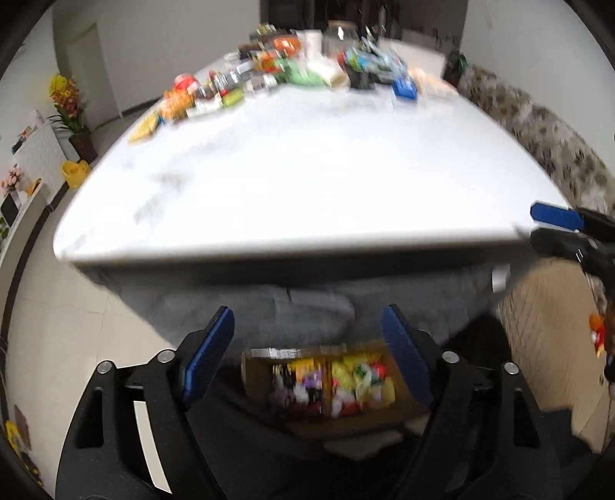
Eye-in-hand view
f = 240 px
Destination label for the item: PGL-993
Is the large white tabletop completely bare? No, there is a pile of assorted items on its far side.
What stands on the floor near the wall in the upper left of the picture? A potted plant with yellow and red flowers
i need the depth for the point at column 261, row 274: 18.0 cm
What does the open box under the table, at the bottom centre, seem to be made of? Cardboard
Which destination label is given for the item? The item's destination label is PGL-993.
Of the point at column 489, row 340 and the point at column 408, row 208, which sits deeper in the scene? The point at column 489, row 340
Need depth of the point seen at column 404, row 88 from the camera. 34.0 cm
